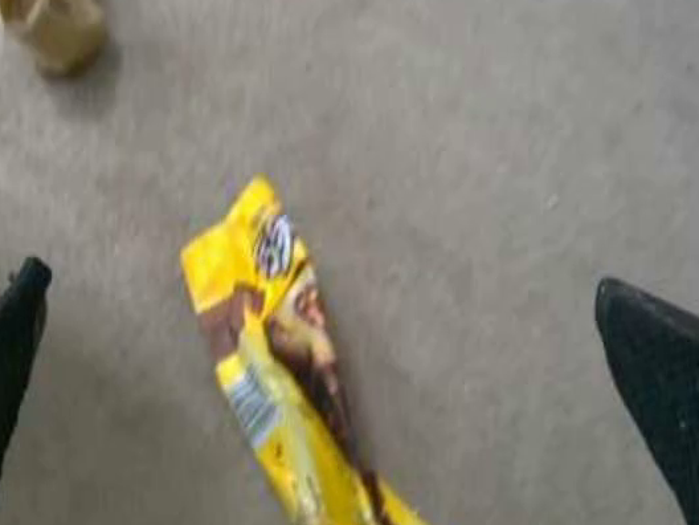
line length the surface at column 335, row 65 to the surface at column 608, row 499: 0.248 meters
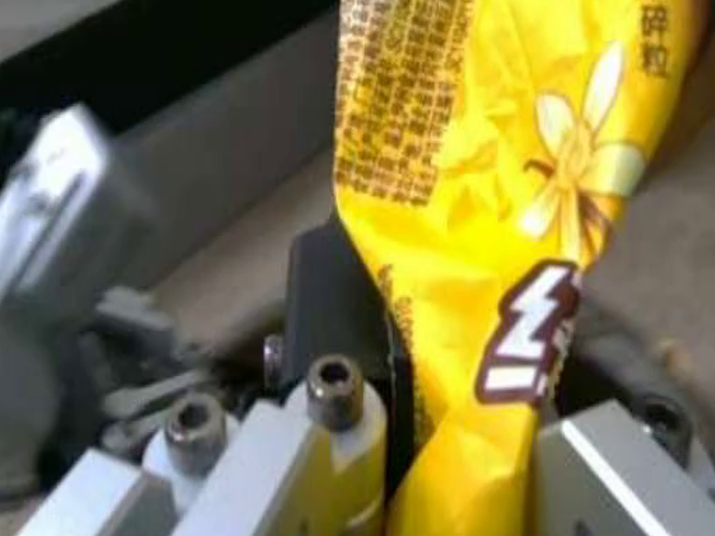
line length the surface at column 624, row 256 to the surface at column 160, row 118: 0.633 meters
